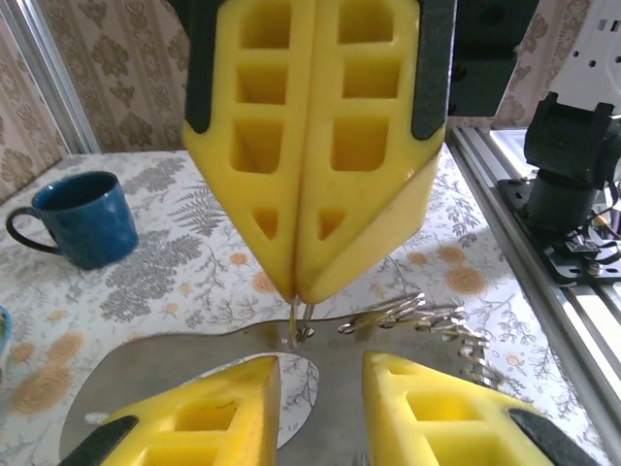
Operator: In this wrist-cam shot, is the blue ceramic mug on the left or the right side of the fingers?
Robot: Left
Operator: How far forward, along the gripper's axis, is the blue ceramic mug from the tips of the jaws in cm? No need to be exact.
Robot: 29 centimeters
